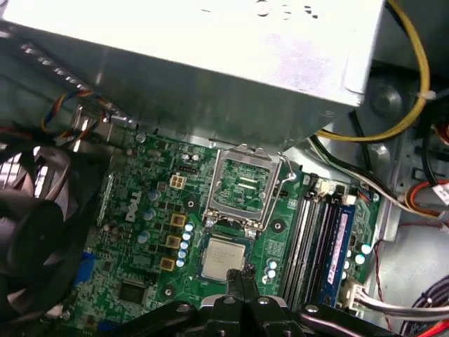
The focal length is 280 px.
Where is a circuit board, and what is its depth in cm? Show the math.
Pixel: (158, 255)
Opposite edges: (98, 222), (285, 278)
Size in pixels = √((285 - 98)² + (278 - 222)²) = 195 px
Physical size ≈ 16.3 cm
Depth = focal length · physical size / size in pixels = 280 · 16.3 / 195 = 23.4 cm
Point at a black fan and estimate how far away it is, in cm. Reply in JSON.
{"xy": [44, 229], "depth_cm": 13.7}
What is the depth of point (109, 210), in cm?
23.4
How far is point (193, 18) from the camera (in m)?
0.097
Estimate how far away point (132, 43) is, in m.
0.097
